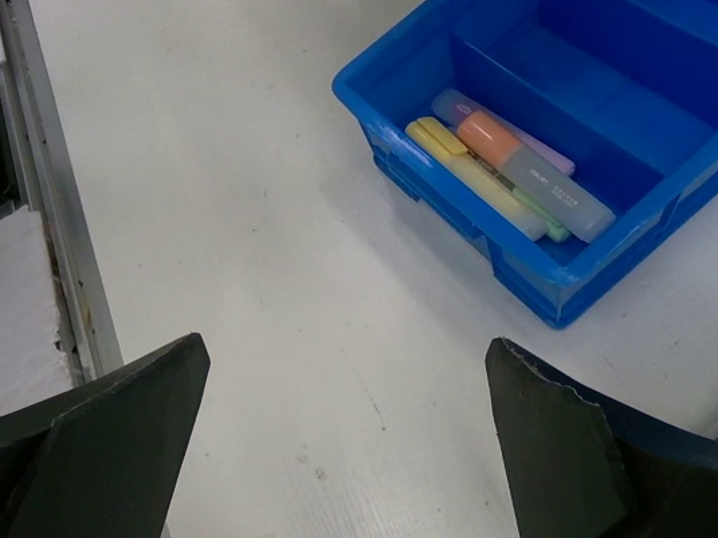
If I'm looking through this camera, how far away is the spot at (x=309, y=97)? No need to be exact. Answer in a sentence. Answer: The camera is separated from the spot at (x=309, y=97) by 45 cm.
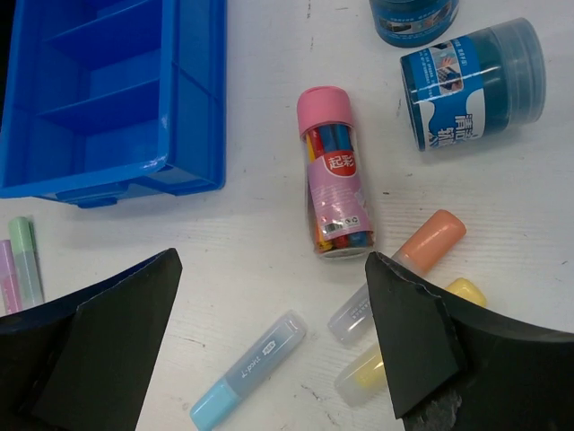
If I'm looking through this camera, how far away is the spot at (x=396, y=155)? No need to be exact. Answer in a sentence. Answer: The camera is separated from the spot at (x=396, y=155) by 27 cm.
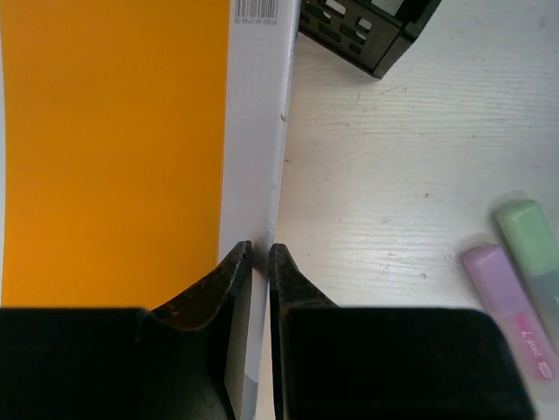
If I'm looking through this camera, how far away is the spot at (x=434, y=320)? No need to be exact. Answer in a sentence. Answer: The camera is separated from the spot at (x=434, y=320) by 3 cm.
